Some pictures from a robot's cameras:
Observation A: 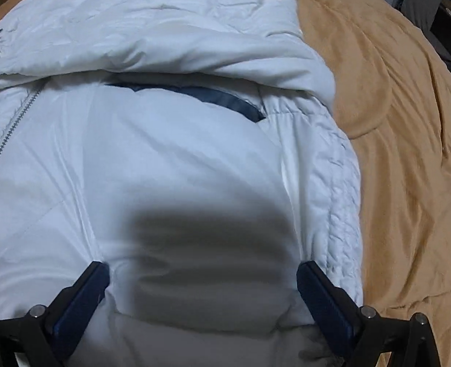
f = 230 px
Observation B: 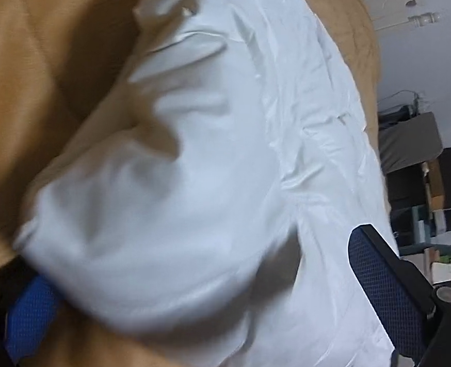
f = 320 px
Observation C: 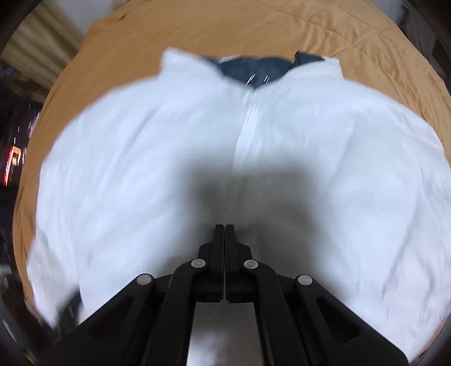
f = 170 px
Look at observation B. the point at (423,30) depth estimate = 61 inches
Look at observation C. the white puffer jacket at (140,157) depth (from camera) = 5 inches
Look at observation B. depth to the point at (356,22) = 45 inches
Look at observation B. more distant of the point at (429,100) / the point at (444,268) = the point at (429,100)
